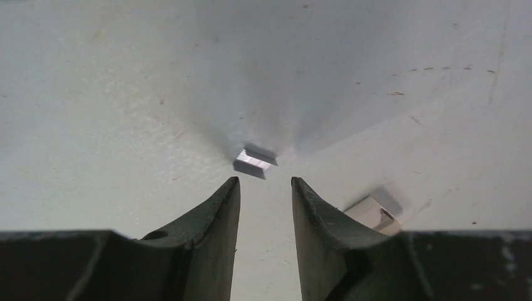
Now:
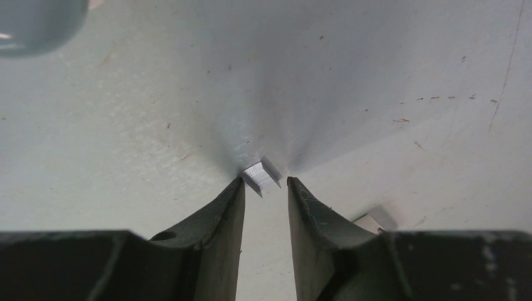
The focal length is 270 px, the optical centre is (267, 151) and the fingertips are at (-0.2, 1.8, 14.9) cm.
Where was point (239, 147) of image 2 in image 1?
[233, 123]
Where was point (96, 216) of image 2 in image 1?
[98, 197]
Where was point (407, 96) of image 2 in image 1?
[399, 68]
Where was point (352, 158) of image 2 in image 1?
[348, 135]
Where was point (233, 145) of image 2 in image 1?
[226, 122]
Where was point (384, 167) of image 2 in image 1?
[383, 145]
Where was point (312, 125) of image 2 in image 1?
[304, 99]
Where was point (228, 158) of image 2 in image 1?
[222, 137]
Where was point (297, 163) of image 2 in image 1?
[292, 141]
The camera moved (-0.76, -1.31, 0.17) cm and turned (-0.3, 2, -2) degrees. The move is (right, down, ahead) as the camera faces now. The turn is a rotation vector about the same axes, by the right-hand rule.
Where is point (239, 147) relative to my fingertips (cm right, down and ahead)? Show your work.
In image 1: (233, 123)
Lens distortion: small
Corrected for the turn = (233, 123) rotated by (0.3, -2, 2) degrees = (224, 120)
Parallax in y = 120 - 147 = -27 px
Pixels from centre = 120 - 151 = -31 px
Depth = (focal length * move down - pixels from centre * move ahead) / parallax = (270 * (-1.31) - (-31) * 0.17) / (-27) = (-353.7 - (-5.27)) / (-27) = -348.43 / (-27) = 12.9 cm
Right of the camera = (x - centre x) * depth / focal length = (239 - 267) * 12.9 / 270 = -1.3 cm
Down from the camera = (y - centre y) * depth / focal length = (147 - 151) * 12.9 / 270 = -0.2 cm
Offset = (right, down, depth) - fingertips = (-1.3, -0.2, 12.9) - (-0.2, 1.8, 14.9) = (-1.1, -2.0, -2.0) cm
Between the fingers? no
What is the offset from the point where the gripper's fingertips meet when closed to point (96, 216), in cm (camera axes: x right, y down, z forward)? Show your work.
In image 1: (98, 197)
Lens distortion: small
Corrected for the turn = (98, 197) rotated by (0.3, -2, 2) degrees = (83, 190)
Parallax in y = 190 - 216 = -26 px
Pixels from centre = 190 - 151 = 39 px
Depth = (focal length * move down - pixels from centre * move ahead) / parallax = (270 * (-1.31) - 39 * 0.17) / (-26) = (-353.7 - 6.63) / (-26) = -360.33 / (-26) = 13.9 cm
Right of the camera = (x - centre x) * depth / focal length = (96 - 267) * 13.9 / 270 = -8.8 cm
Down from the camera = (y - centre y) * depth / focal length = (216 - 151) * 13.9 / 270 = 3.3 cm
Offset = (right, down, depth) - fingertips = (-8.8, 3.3, 13.9) - (-0.2, 1.8, 14.9) = (-8.6, 1.5, -1.0) cm
Between the fingers? no
